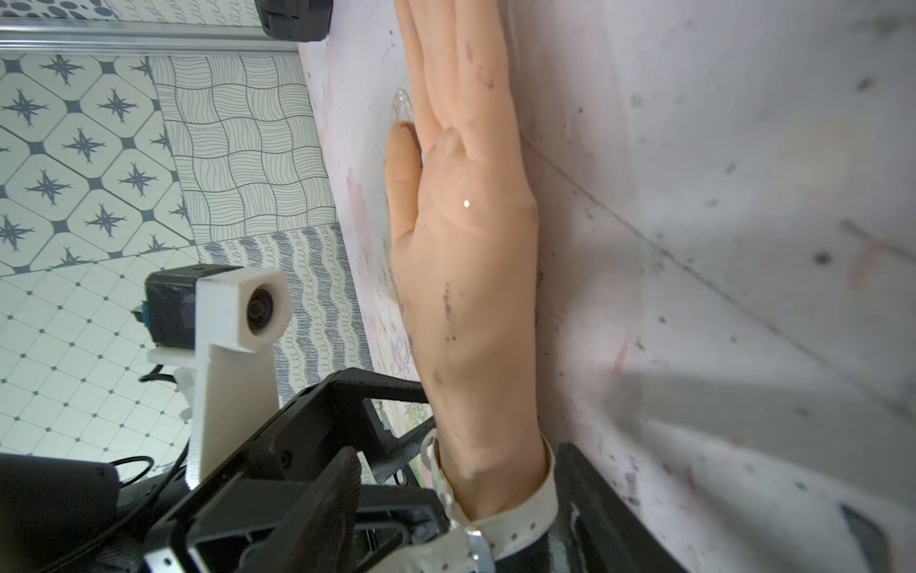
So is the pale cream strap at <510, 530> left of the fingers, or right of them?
right
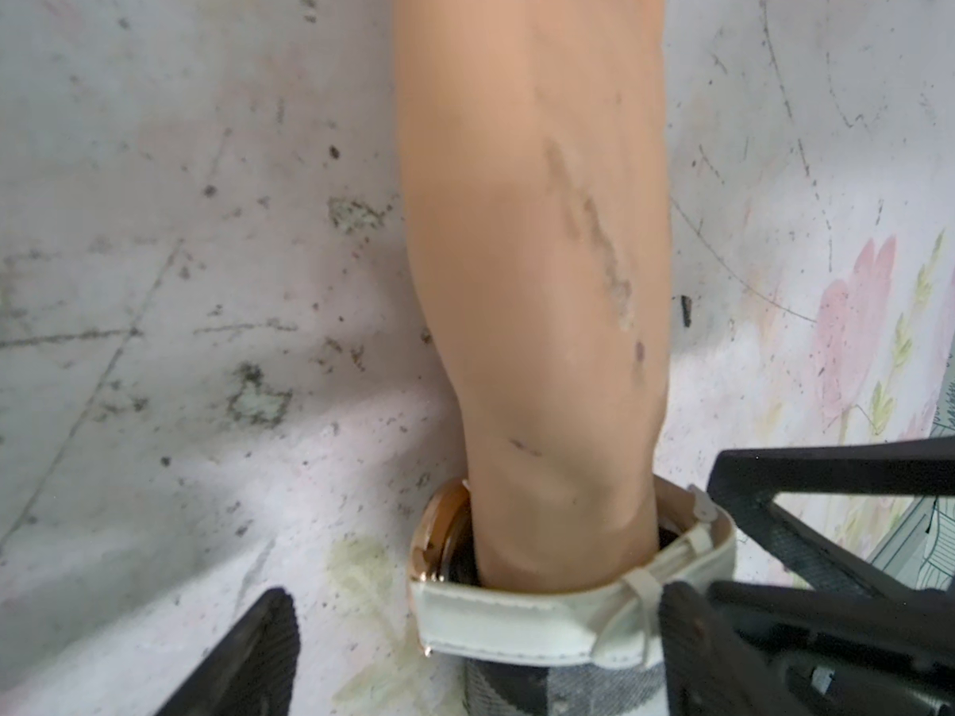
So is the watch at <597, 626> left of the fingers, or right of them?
right
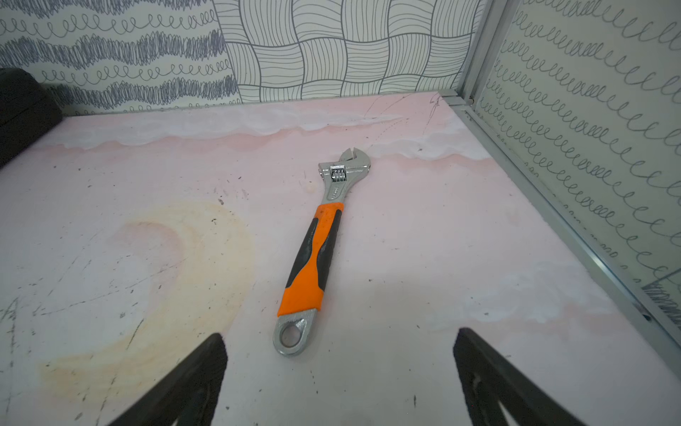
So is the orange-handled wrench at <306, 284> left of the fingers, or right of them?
left
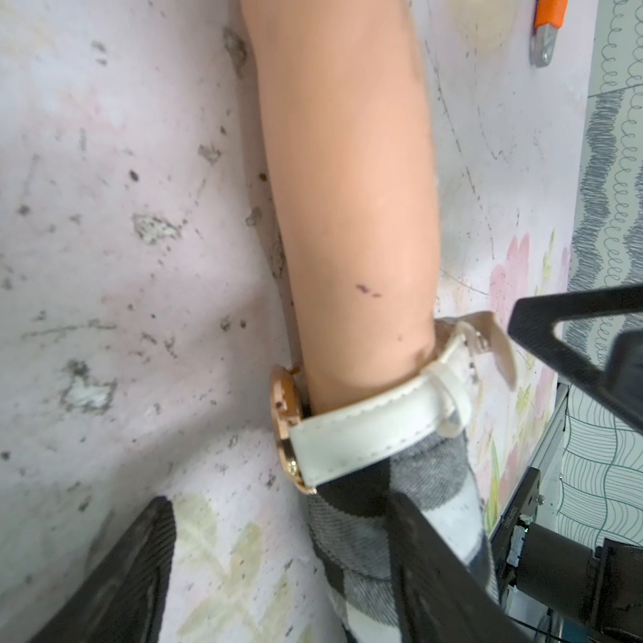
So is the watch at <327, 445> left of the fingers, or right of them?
right
